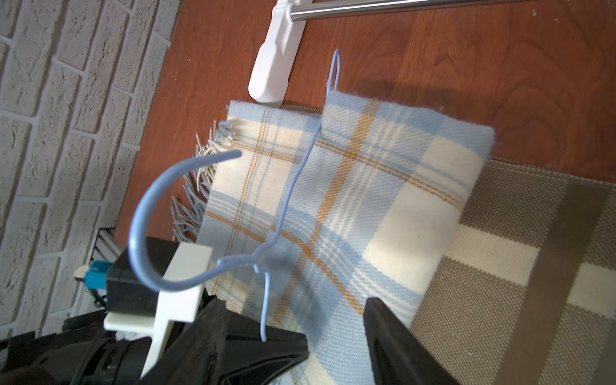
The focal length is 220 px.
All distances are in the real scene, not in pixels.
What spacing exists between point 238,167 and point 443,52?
11.09 inches

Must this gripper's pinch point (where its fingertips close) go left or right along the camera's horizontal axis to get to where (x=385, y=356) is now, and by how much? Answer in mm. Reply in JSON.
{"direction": "right", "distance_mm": 34}

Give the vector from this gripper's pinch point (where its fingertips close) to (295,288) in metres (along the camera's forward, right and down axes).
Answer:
(0.139, -0.003, 0.050)

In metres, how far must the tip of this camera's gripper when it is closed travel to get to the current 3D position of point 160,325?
0.095

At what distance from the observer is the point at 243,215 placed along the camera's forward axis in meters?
0.310

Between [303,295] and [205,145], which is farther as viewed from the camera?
[205,145]

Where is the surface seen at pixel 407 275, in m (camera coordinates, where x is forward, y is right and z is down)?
(0.168, 0.086, 0.063)

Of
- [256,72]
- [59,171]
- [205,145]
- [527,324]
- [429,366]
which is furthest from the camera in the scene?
[59,171]

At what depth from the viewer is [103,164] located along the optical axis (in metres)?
0.521

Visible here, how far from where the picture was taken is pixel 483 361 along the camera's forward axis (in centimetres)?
18.6

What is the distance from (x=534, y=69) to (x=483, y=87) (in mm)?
37

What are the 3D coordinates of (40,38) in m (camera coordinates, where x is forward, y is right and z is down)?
(0.395, -0.470, -0.257)

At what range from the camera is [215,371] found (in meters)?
0.080

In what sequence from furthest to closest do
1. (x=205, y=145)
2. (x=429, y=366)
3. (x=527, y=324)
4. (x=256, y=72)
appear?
(x=205, y=145), (x=256, y=72), (x=527, y=324), (x=429, y=366)

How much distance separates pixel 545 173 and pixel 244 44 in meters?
0.432

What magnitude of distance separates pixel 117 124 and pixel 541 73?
733mm

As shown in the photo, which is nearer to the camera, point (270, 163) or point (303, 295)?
point (303, 295)

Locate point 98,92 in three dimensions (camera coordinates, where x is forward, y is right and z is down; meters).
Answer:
(0.479, -0.440, -0.200)

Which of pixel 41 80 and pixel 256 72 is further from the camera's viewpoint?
pixel 41 80

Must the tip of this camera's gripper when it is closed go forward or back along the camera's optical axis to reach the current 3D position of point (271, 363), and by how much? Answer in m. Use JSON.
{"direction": "forward", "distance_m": 0.076}

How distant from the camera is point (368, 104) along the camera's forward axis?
7.93 inches

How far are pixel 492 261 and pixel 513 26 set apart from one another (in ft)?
0.689

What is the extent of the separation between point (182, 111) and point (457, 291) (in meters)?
0.521

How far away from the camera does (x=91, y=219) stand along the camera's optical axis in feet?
1.746

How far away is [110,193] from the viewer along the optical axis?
21.56 inches

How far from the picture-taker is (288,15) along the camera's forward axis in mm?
300

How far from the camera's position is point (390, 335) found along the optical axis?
0.252 ft
